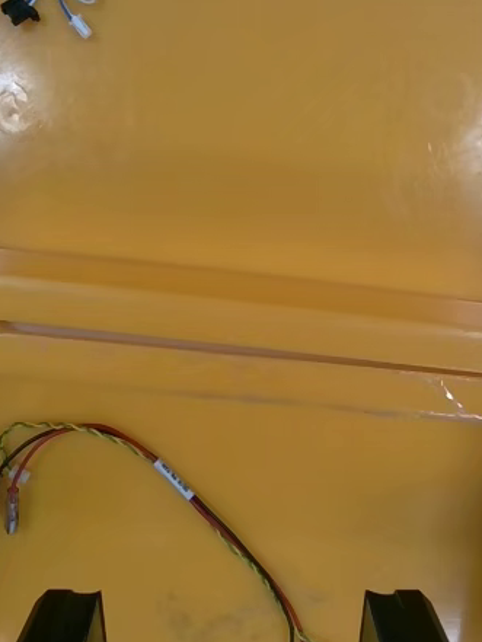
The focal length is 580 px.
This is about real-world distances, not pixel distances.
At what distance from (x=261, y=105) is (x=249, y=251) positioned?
0.060 meters

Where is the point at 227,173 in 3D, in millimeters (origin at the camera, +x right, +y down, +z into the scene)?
(-5, -61, 241)

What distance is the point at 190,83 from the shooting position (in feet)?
0.771

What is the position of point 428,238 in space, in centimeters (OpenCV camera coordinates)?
(8.1, -3.6, 24.9)

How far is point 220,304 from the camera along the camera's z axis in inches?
7.39

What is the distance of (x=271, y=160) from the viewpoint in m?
0.241

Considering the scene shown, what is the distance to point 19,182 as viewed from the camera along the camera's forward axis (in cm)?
24.0

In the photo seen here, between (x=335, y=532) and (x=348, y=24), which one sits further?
(x=335, y=532)

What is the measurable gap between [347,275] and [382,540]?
0.126 metres

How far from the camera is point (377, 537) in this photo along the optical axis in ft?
0.879

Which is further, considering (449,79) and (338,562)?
(338,562)

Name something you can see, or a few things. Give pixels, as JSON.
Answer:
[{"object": "bin cable", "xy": [179, 484]}]

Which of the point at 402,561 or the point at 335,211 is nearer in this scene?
the point at 335,211

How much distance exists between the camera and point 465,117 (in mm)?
241

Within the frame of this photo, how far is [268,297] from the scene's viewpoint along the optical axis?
0.675 ft

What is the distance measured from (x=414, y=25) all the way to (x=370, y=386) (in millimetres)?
151

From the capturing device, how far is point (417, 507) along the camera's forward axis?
26.6cm

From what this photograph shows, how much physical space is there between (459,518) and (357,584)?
0.057 meters
